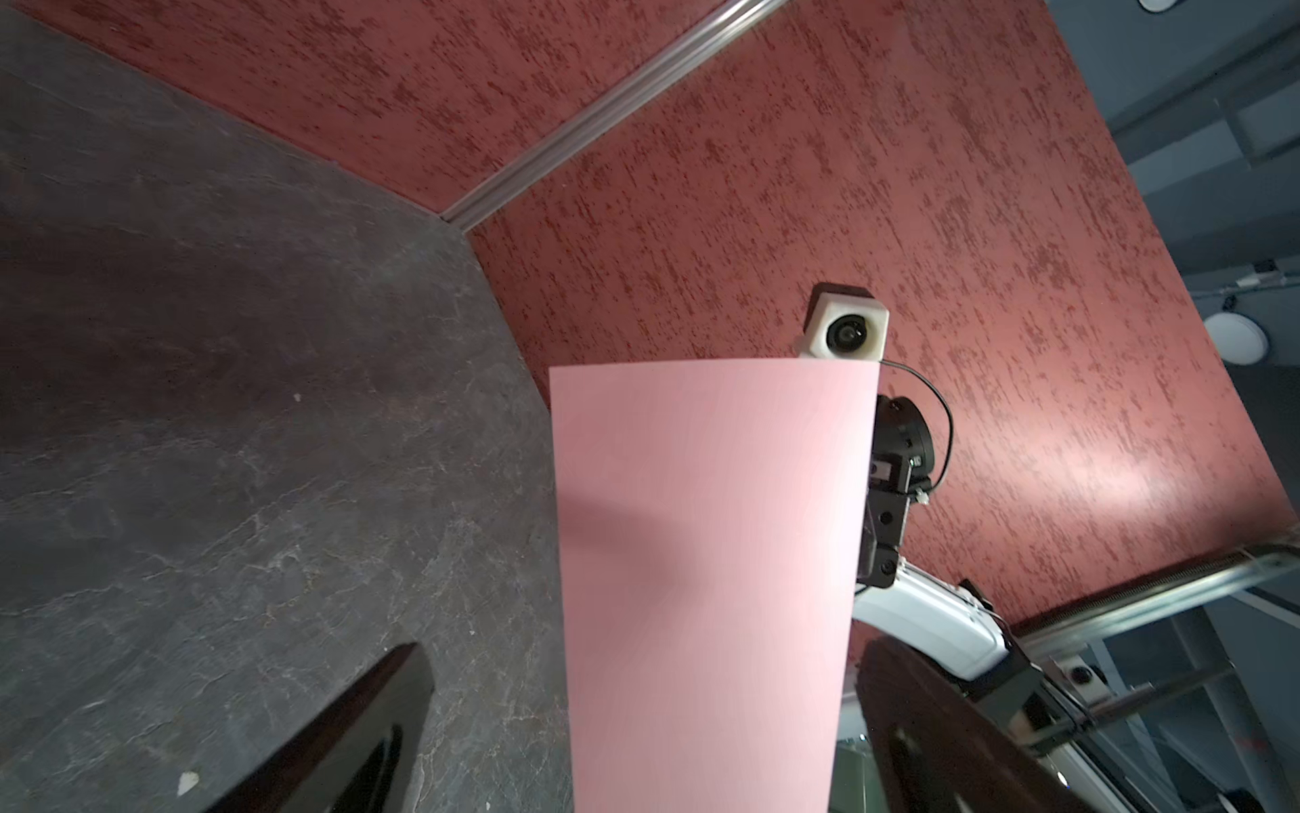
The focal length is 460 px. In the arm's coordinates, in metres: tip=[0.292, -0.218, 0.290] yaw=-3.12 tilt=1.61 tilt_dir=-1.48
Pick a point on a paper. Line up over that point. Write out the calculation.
Paper: at (709, 563)
Where the gripper would land: below the picture
Error right in the picture ≈ -0.001 m
Error up in the picture ≈ 0.016 m
Picture right, in the arm's axes = (cos(yaw), sin(yaw)) = (cos(-3.12), sin(-3.12)) = (-1.000, -0.022)
Picture up, in the arm's axes = (-sin(yaw), cos(yaw)) = (0.022, -1.000)
Move = error right · picture right + error up · picture up = -0.001 · (-1.000, -0.022) + 0.016 · (0.022, -1.000) = (0.001, -0.016) m
Target = tip + move = (0.292, -0.218) + (0.001, -0.016) = (0.293, -0.234) m
Distance to move = √(0.001² + (-0.016)²) = 0.016 m
Lined up to begin with (within 0.02 m)? 0.016 < 0.02, so yes
